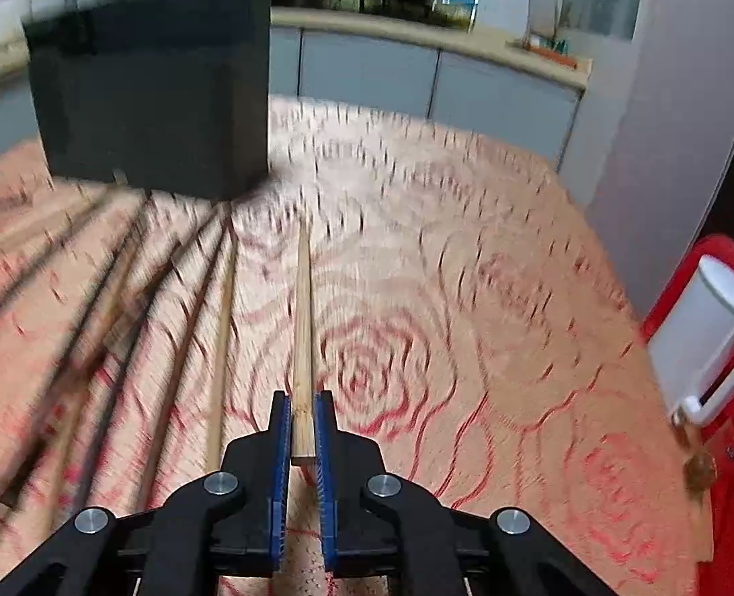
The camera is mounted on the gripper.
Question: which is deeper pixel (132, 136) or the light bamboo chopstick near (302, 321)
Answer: pixel (132, 136)

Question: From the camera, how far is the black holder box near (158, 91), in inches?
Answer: approximately 9.1 inches

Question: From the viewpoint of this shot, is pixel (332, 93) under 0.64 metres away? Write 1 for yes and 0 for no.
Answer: 0

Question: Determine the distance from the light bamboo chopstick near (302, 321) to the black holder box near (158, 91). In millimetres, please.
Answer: approximately 189 millimetres

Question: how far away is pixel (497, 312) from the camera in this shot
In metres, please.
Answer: approximately 0.245 metres

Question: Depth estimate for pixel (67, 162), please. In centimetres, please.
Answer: approximately 28.5 centimetres

